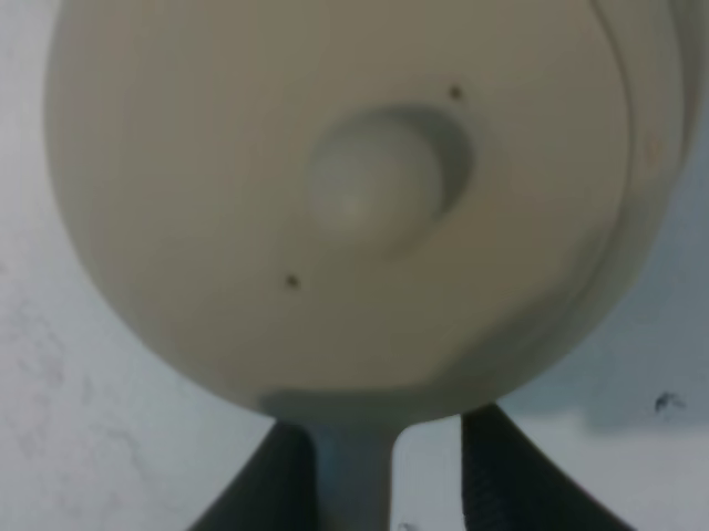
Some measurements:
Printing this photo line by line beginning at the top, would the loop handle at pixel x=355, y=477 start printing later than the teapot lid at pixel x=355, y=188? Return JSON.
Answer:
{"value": "yes"}
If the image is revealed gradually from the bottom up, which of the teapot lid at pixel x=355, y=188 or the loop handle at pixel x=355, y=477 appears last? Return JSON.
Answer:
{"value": "the teapot lid"}
